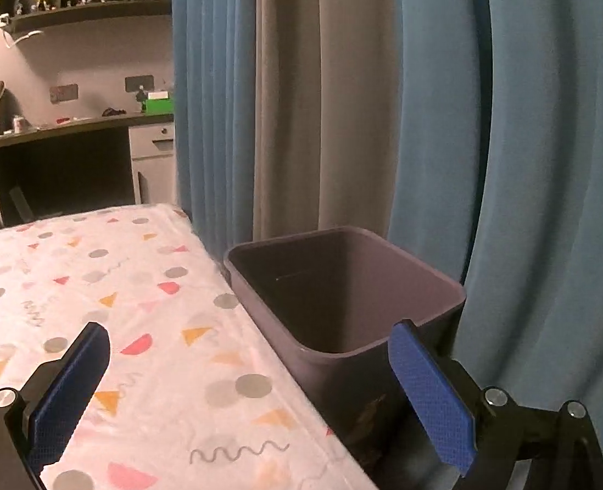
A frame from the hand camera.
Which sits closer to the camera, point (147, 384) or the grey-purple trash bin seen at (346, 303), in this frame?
point (147, 384)
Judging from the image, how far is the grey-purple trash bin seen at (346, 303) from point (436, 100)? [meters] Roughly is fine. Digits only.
0.34
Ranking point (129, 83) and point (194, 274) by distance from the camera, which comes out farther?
point (129, 83)
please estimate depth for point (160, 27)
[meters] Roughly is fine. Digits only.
1.57
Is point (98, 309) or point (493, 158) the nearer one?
point (493, 158)
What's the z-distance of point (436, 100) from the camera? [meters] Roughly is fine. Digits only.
0.35
